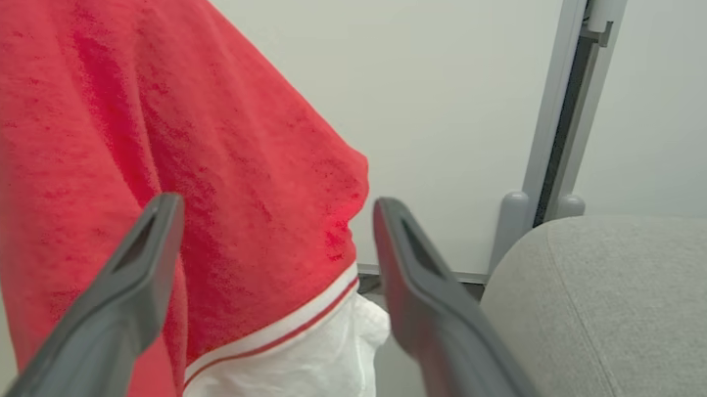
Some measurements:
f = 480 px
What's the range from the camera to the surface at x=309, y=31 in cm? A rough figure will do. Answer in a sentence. The surface at x=309, y=31 lies at roughly 68 cm from the camera.
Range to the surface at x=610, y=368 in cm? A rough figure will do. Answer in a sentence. In this image, the depth of the surface at x=610, y=368 is roughly 34 cm.
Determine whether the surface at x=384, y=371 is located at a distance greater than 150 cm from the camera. nope
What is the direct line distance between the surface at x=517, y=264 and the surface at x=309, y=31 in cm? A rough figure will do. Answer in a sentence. A string stretched from the surface at x=517, y=264 to the surface at x=309, y=31 would measure 42 cm.
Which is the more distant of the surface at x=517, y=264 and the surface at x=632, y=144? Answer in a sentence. Comparing the surface at x=517, y=264 with the surface at x=632, y=144, the object at greater depth is the surface at x=632, y=144.
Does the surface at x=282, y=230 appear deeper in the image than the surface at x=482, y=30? nope
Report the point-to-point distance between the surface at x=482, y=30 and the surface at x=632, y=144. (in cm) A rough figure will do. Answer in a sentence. The distance of the surface at x=482, y=30 from the surface at x=632, y=144 is about 28 cm.
